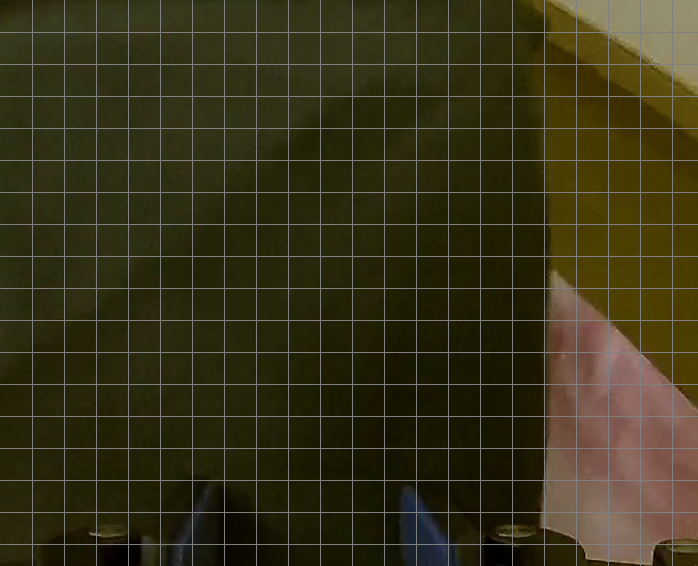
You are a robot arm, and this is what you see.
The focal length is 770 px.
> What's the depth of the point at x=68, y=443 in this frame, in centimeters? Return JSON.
{"estimate_cm": 13.6}
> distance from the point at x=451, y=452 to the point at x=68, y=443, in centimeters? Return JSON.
{"estimate_cm": 7.1}
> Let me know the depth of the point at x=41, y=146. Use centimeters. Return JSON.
{"estimate_cm": 16.9}
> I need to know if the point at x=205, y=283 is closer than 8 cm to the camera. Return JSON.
{"estimate": false}
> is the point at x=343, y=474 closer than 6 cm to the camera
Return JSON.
{"estimate": false}
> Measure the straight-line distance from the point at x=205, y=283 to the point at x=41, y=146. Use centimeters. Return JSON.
{"estimate_cm": 5.9}
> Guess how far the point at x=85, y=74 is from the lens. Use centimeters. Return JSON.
{"estimate_cm": 18.0}
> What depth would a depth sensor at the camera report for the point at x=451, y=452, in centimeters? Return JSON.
{"estimate_cm": 13.4}
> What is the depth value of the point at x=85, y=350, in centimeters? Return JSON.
{"estimate_cm": 14.2}
